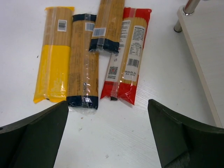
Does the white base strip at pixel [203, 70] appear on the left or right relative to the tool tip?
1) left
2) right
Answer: 2
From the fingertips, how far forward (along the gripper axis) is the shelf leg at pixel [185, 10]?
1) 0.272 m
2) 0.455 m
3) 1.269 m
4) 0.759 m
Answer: 1
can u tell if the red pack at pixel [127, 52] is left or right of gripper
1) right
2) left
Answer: 1
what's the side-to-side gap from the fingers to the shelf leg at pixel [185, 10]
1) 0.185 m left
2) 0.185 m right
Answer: 2
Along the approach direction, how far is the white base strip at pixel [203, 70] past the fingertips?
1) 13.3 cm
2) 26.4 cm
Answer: 1
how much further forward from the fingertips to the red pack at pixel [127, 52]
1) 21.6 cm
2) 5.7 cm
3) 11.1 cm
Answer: 1
